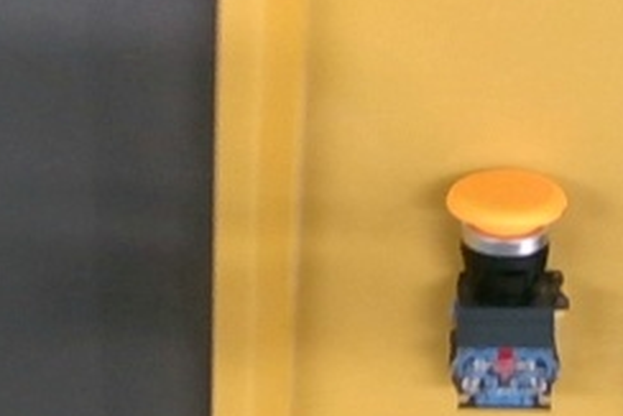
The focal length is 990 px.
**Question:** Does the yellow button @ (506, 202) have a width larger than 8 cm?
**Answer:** no

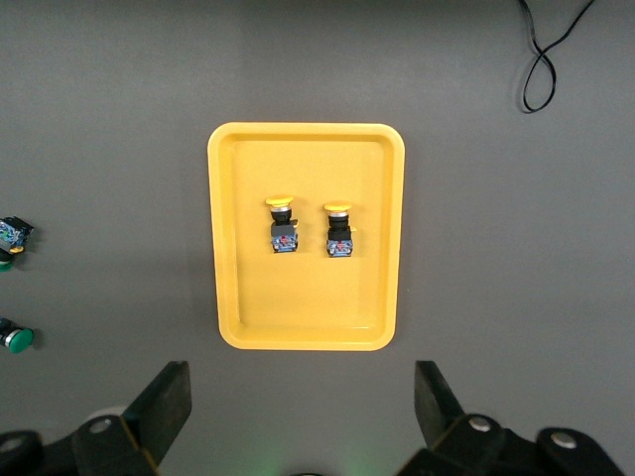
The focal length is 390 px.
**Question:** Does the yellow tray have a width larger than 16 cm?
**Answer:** yes

